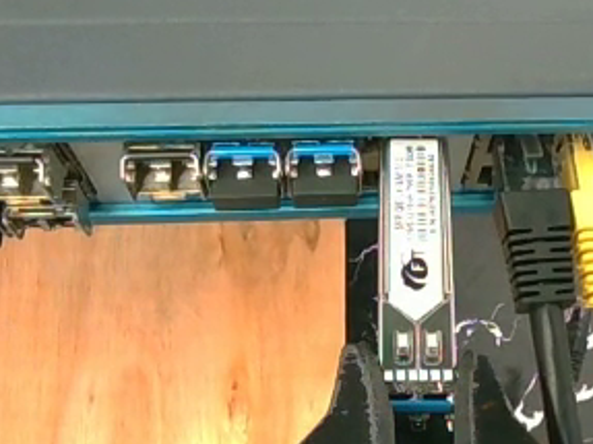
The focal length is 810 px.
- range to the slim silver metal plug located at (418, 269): 0.142m.
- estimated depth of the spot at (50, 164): 0.153m.
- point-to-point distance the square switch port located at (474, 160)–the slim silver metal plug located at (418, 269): 0.032m.
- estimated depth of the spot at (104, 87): 0.147m.
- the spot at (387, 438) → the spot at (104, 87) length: 0.080m.
